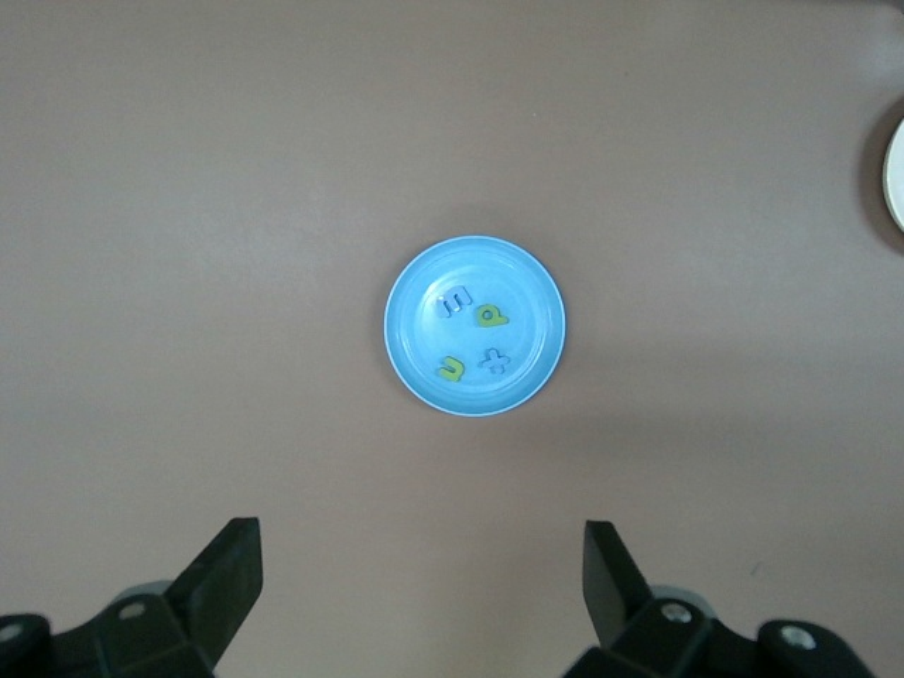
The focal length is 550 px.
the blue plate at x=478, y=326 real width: 20 cm
